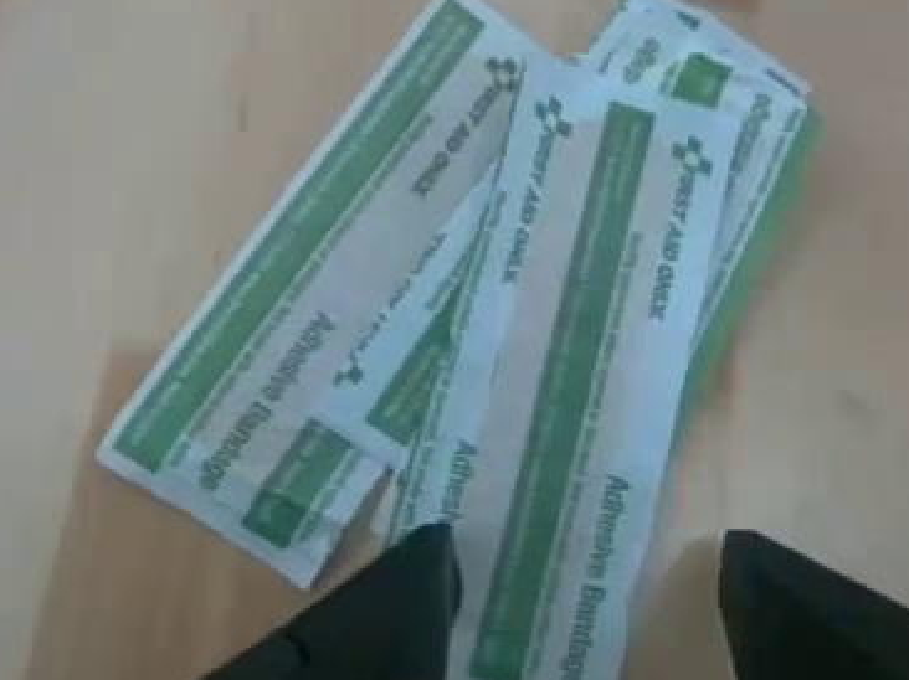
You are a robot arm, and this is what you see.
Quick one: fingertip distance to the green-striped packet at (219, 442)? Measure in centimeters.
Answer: 5.5 centimeters
